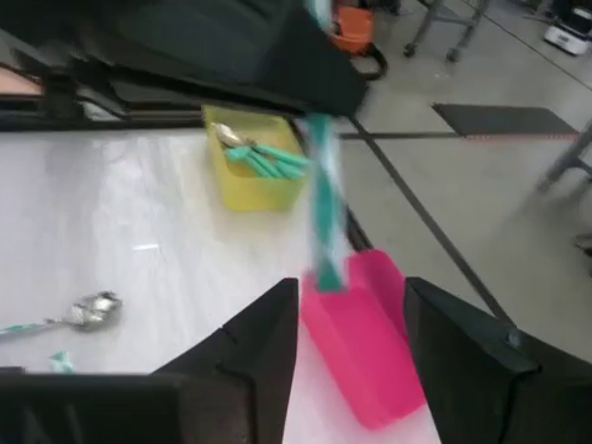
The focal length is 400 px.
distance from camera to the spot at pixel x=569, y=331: 178.9 centimeters
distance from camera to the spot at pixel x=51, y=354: 39.7 centimeters
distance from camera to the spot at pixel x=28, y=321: 41.4 centimeters
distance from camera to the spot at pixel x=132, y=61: 10.4 centimeters
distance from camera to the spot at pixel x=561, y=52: 456.9 centimeters
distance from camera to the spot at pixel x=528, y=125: 318.7 centimeters
